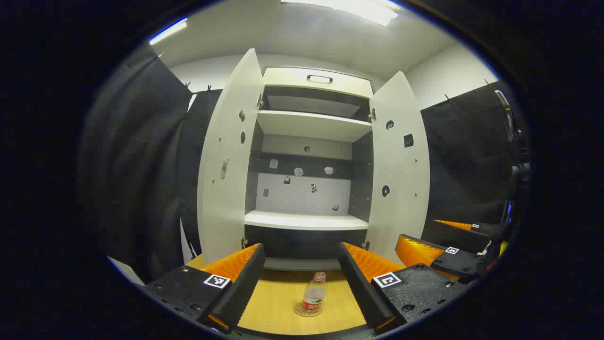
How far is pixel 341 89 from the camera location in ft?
1.90

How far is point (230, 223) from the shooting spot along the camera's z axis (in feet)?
1.12

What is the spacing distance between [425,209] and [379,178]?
9.43 inches

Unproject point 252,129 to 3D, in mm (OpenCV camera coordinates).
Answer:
(-173, -176, 499)

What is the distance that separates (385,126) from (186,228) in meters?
1.28

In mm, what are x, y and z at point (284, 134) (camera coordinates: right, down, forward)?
(-90, -232, 779)

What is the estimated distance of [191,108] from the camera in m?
0.88

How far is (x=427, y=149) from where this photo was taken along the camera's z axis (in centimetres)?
25.9

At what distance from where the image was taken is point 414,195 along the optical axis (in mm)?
293

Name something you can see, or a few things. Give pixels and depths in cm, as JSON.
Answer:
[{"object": "open cabinet", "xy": [306, 156], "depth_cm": 78.1}]

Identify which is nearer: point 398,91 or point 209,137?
point 209,137

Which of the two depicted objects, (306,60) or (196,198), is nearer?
(196,198)

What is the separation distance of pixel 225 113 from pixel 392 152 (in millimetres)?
478

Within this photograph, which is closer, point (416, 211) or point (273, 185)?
point (416, 211)

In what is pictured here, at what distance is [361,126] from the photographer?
0.57 meters

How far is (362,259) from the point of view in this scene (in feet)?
0.33

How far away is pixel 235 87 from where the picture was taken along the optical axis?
0.28m

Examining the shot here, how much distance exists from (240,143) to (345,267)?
0.41 meters
